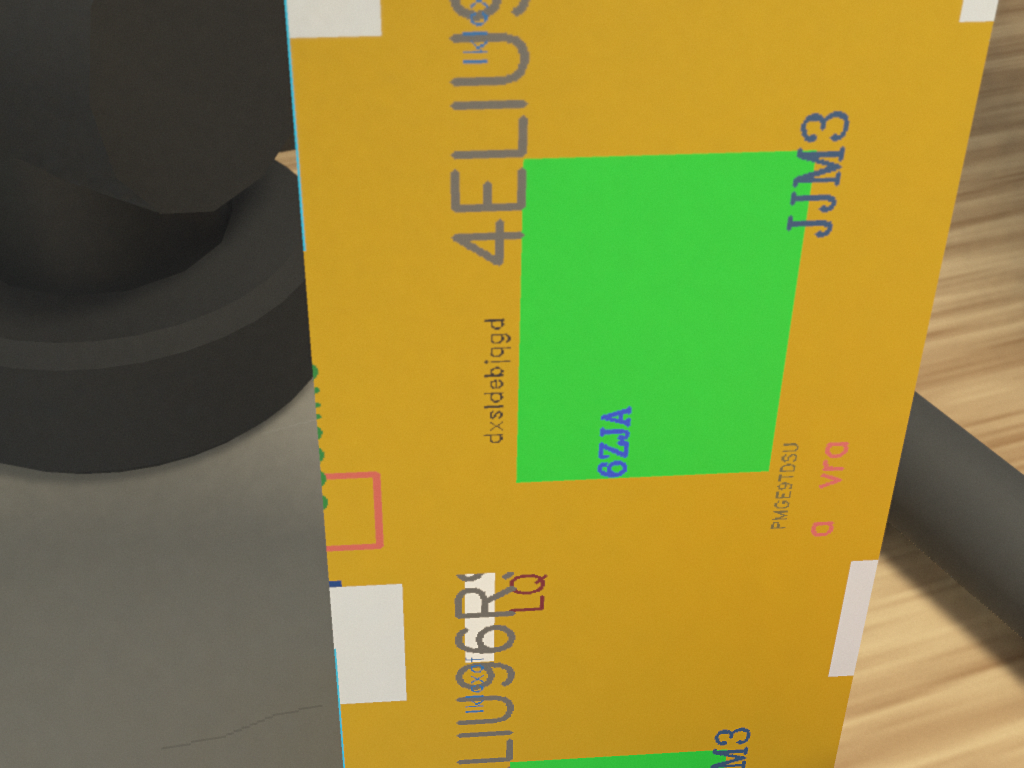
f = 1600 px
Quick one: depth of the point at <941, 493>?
31.4 centimeters
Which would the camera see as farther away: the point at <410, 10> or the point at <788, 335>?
The point at <788, 335>
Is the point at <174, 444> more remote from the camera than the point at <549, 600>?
Yep
